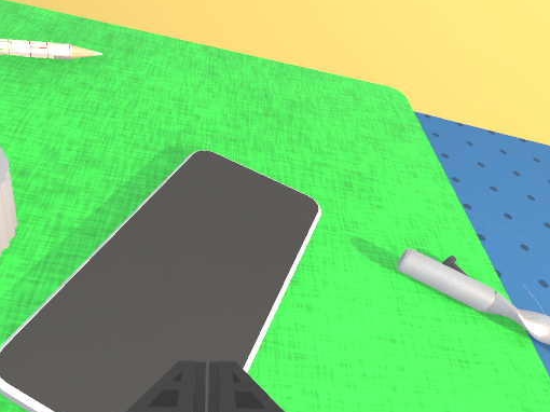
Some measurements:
I'd like the distance from the camera to the bolt. Give it in mm. Digits only.
Answer: 230
Compute the distance between the fingertips and the pencil. Give it in mm. Digits only.
Answer: 260
Figure out the distance from the fingertips to the point at (523, 307). Give it in mm. Digits only.
Answer: 194
Range to the drill bit in mm? Digits only.
Answer: 211
Sideways, where's the bolt compared to the fingertips in mm? Digits only. Count right as positive.
Answer: 124
I need the distance from the fingertips to the phone. Give it in mm. Digits only.
Answer: 65
Is the point at (417, 280) within a radius of 100 mm around the gripper fingertips? Answer yes or no.
Answer: no
